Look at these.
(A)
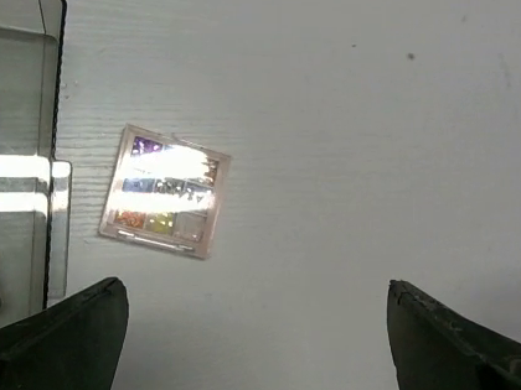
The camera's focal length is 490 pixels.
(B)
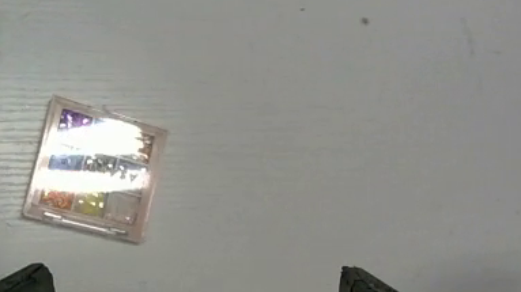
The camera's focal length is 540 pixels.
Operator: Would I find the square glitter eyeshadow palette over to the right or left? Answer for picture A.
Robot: left
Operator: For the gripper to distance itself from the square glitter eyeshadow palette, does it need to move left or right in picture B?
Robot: right
